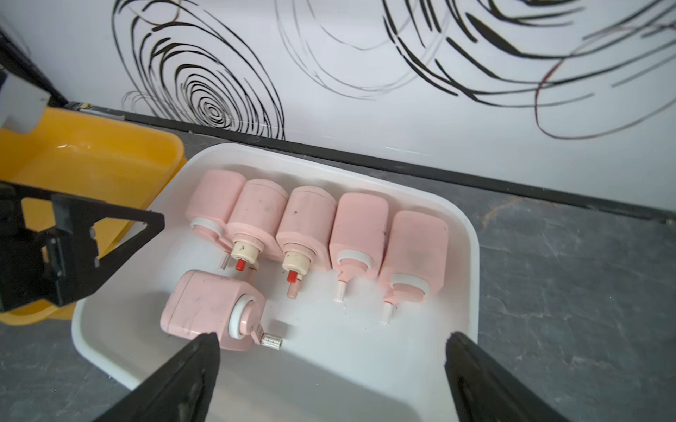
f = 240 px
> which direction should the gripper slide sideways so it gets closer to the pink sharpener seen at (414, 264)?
Right.
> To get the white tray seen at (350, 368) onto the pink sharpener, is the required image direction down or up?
Up.
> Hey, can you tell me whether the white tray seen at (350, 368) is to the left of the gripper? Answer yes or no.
No.
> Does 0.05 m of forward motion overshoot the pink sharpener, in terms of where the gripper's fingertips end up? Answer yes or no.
No.
